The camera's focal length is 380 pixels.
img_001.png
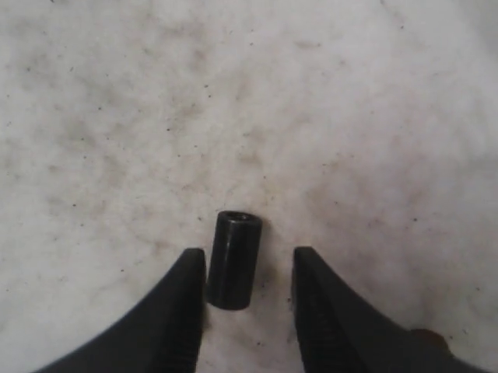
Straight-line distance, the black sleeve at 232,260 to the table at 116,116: 0.07 m.
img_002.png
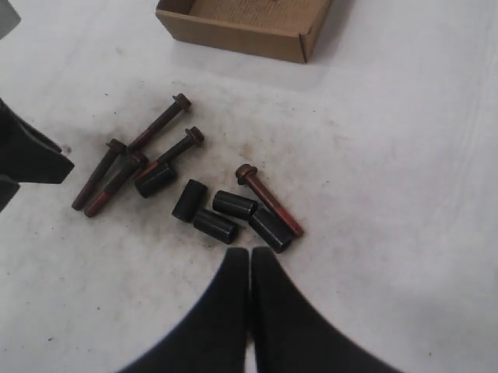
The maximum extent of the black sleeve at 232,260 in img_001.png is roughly 0.04 m.
